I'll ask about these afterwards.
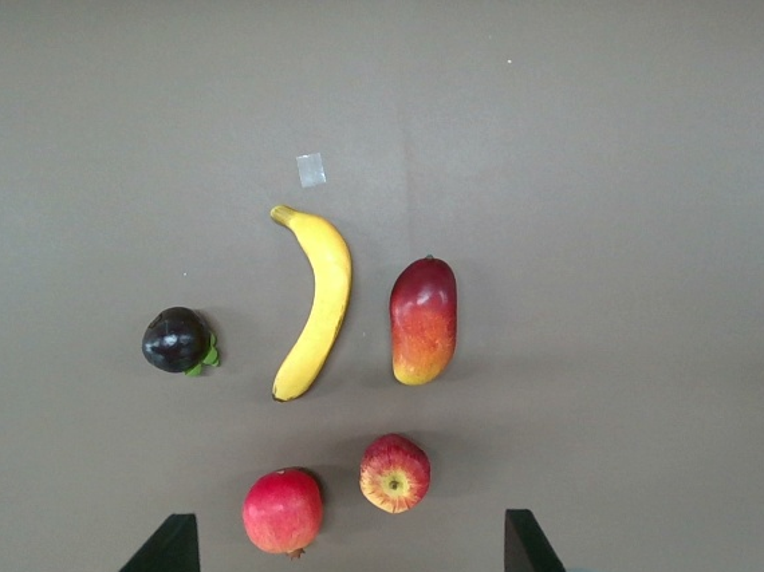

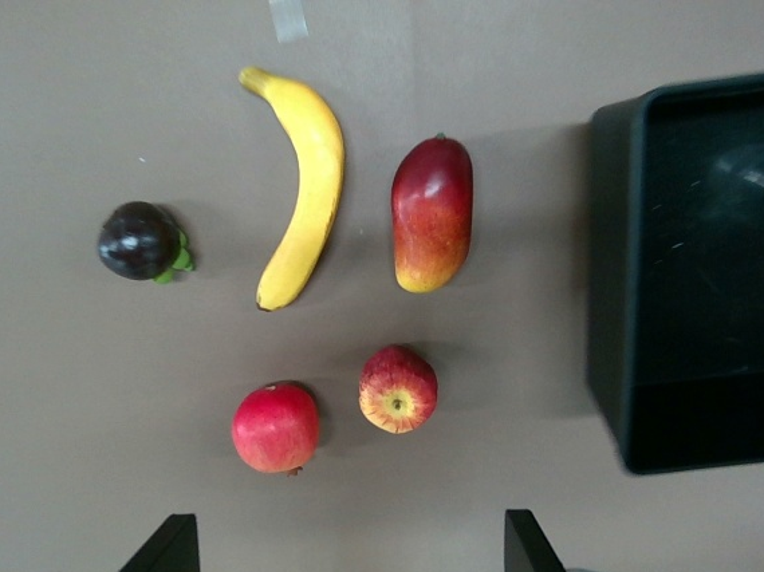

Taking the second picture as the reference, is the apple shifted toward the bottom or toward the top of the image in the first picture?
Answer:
Toward the bottom
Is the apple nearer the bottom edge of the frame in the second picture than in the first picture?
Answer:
No
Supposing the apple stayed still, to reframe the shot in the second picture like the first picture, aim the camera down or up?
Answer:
Up
